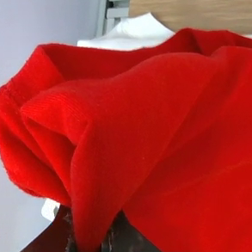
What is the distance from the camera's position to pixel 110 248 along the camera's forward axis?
0.275 feet

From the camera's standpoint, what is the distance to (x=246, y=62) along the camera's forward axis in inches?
7.57

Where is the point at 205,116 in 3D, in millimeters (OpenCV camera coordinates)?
(41, -5, 183)

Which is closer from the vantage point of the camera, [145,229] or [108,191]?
[108,191]

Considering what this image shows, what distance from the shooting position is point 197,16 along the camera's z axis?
1.046 ft

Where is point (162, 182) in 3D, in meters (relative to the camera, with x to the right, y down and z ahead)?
(0.019, 0.030, 0.175)

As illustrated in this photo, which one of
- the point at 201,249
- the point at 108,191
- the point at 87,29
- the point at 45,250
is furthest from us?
the point at 87,29

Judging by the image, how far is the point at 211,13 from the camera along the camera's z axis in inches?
12.28

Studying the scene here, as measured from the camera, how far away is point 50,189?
0.400 ft

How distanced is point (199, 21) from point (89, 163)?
251 mm

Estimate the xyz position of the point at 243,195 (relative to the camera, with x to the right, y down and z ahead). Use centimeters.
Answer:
(8.6, 5.1, 25.0)

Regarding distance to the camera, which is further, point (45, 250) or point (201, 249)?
point (201, 249)

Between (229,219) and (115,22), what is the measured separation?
0.245 m

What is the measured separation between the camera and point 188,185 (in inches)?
7.30

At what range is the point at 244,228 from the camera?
0.251 metres

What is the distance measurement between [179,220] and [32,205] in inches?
9.27

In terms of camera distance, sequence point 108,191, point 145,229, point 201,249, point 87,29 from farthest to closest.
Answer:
point 87,29, point 201,249, point 145,229, point 108,191

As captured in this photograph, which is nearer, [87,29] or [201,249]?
[201,249]

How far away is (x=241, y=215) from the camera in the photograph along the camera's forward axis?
9.88 inches

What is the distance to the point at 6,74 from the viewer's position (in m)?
0.331

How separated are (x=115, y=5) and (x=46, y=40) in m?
0.086

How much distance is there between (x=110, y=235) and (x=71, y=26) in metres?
0.335

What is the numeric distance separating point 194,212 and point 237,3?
186 mm
